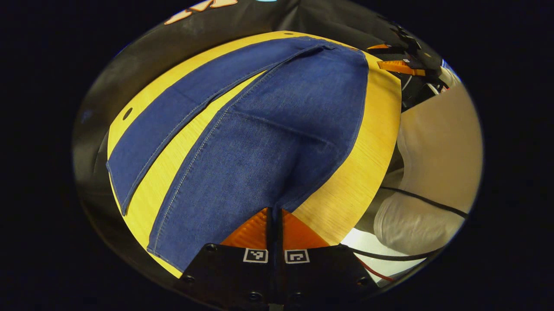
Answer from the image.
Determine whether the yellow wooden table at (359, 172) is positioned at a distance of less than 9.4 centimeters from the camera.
no
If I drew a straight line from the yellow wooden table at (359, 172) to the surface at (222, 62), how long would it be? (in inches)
approx 17 inches
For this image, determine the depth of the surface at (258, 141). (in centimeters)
I'd estimate 17 centimeters.
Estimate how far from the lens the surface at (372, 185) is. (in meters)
Depth: 0.15 meters.
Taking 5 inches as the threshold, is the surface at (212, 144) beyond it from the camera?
yes
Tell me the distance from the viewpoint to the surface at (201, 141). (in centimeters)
It's roughly 18 centimeters from the lens.
